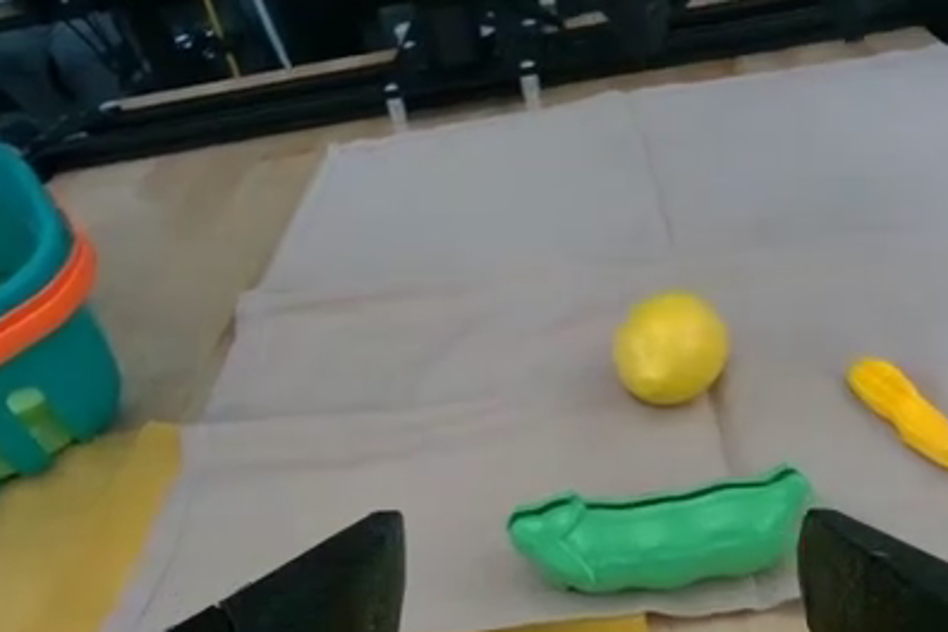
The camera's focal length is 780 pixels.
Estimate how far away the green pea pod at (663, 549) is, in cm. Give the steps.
Real span ≈ 2.9 cm
Endpoints: (657, 494), (668, 587)
Span in the image = √((668 − 657)² + (587 − 494)²) = 94 px
Depth = focal length × real span ÷ span in the image = 780 × 2.9 ÷ 94 = 24.1 cm
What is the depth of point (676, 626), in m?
0.241
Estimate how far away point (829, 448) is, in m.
0.283
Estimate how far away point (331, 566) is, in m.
0.086
